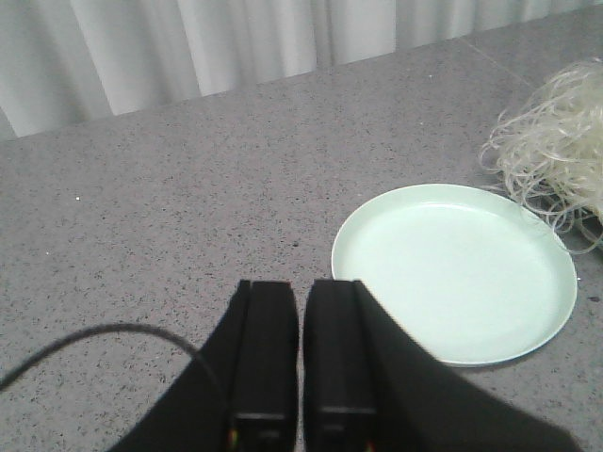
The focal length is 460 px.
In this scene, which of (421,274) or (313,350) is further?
(421,274)

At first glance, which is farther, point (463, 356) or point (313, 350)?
point (463, 356)

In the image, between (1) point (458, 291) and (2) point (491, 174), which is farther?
(2) point (491, 174)

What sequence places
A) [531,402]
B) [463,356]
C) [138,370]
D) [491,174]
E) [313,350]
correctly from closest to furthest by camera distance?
1. [313,350]
2. [531,402]
3. [463,356]
4. [138,370]
5. [491,174]

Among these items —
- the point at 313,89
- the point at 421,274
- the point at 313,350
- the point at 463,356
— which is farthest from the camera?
the point at 313,89

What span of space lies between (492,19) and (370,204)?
0.492 meters

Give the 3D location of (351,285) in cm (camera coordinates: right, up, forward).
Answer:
(1.2, -2.0, 11.3)

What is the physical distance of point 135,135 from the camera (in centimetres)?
61.2

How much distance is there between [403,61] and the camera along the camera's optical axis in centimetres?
68.2

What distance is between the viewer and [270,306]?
102mm

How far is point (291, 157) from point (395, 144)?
0.120m

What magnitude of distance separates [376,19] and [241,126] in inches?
10.44

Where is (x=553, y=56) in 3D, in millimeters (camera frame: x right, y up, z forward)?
(346, 206, 642)

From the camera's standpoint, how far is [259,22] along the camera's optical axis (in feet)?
2.171

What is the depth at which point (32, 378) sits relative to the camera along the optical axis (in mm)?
356

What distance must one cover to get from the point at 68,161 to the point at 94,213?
0.125m

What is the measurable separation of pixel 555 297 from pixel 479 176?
156 millimetres

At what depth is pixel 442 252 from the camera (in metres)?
0.398

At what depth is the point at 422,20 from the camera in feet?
2.352

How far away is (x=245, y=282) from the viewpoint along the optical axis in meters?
0.113

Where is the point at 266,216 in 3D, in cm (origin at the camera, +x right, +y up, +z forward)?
(-3.6, -1.1, 46.3)

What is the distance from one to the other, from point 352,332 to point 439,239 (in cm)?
33.4

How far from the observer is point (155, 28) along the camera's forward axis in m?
0.643
